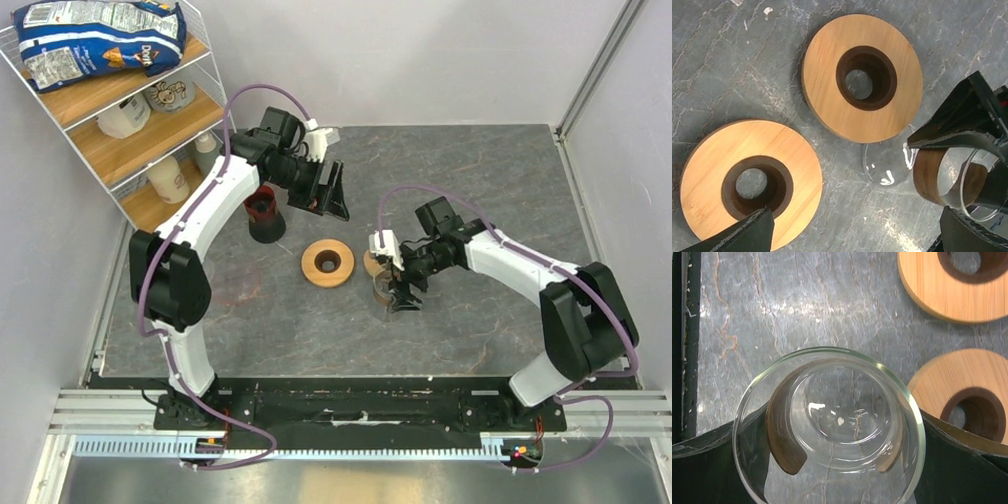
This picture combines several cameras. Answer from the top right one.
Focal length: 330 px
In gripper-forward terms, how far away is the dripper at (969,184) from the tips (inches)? About 3.1 in.
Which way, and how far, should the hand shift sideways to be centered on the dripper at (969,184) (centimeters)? Right by 9.0 cm.
